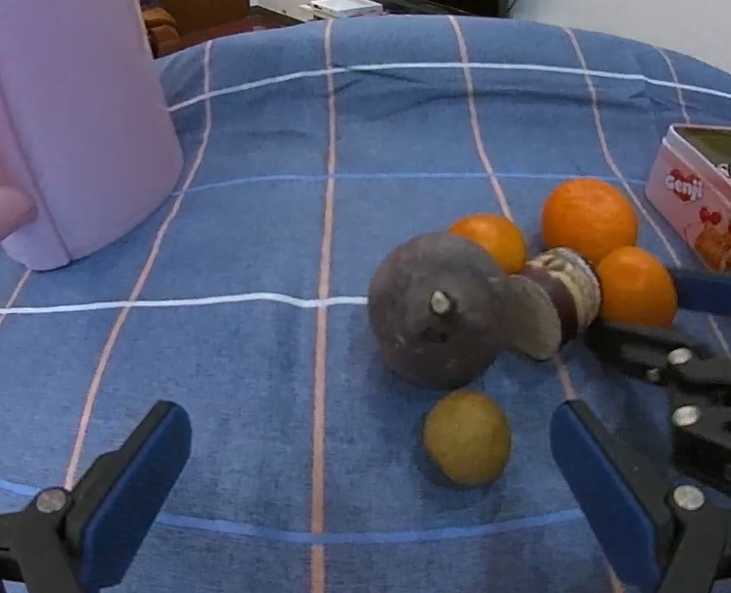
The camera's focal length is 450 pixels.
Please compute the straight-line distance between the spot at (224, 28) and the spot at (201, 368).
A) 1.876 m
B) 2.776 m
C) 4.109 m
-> C)
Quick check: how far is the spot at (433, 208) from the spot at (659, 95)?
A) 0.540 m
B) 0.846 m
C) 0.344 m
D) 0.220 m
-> D)
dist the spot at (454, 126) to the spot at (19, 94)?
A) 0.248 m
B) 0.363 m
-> A)
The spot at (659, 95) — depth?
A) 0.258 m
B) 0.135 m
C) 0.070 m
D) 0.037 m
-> A)
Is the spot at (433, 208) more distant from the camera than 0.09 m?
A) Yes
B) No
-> A)
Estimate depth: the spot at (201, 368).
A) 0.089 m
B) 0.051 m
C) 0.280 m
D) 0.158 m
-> D)
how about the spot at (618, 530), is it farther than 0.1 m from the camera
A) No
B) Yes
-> A)
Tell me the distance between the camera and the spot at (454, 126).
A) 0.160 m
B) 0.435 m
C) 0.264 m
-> C)
